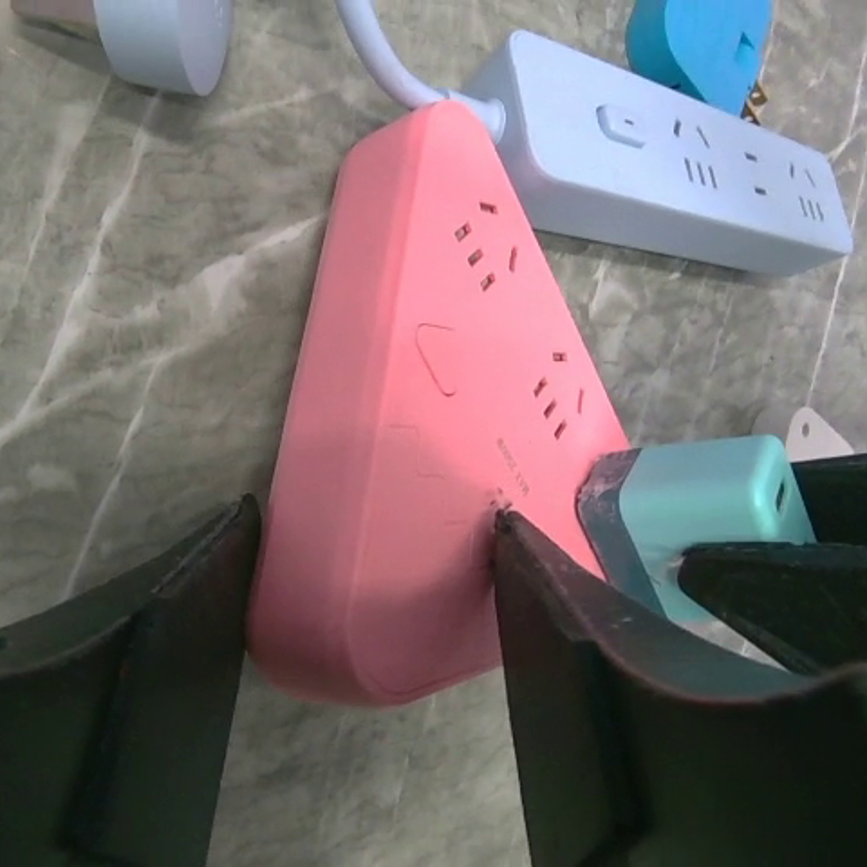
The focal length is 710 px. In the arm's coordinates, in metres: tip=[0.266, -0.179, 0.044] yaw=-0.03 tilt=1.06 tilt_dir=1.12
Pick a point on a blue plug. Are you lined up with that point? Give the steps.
Blue plug: pixel (699, 44)
Where the gripper would land if lowered straight down: (377, 522)
Offset right in the picture ~ 0.137 m
Offset up in the picture ~ 0.160 m
Picture right, in the arm's axes = (cos(yaw), sin(yaw)) = (cos(-0.03), sin(-0.03)) = (1.000, -0.030)
Picture up, in the arm's axes = (-sin(yaw), cos(yaw)) = (0.030, 1.000)
Move = offset right * picture right + offset up * picture up = 0.137 * (1.000, -0.030) + 0.160 * (0.030, 1.000) = (0.142, 0.156) m
New position = tip + move = (0.266, -0.179) + (0.142, 0.156) = (0.408, -0.023) m
Distance to move = sqrt(0.142**2 + 0.156**2) = 0.211 m
Lined up (within 0.02 m)? 0.211 >= 0.02, so no
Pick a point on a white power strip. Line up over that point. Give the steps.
White power strip: pixel (678, 154)
Where the gripper would land if lowered straight down: (377, 522)
Offset right in the picture ~ 0.102 m
Offset up in the picture ~ 0.106 m
Picture right, in the arm's axes = (cos(yaw), sin(yaw)) = (cos(-0.03), sin(-0.03)) = (1.000, -0.030)
Picture up, in the arm's axes = (-sin(yaw), cos(yaw)) = (0.030, 1.000)
Move = offset right * picture right + offset up * picture up = 0.102 * (1.000, -0.030) + 0.106 * (0.030, 1.000) = (0.105, 0.103) m
New position = tip + move = (0.266, -0.179) + (0.105, 0.103) = (0.371, -0.076) m
Distance to move = sqrt(0.105**2 + 0.103**2) = 0.147 m
Lined up already (within 0.02 m)? 0.147 >= 0.02, so no
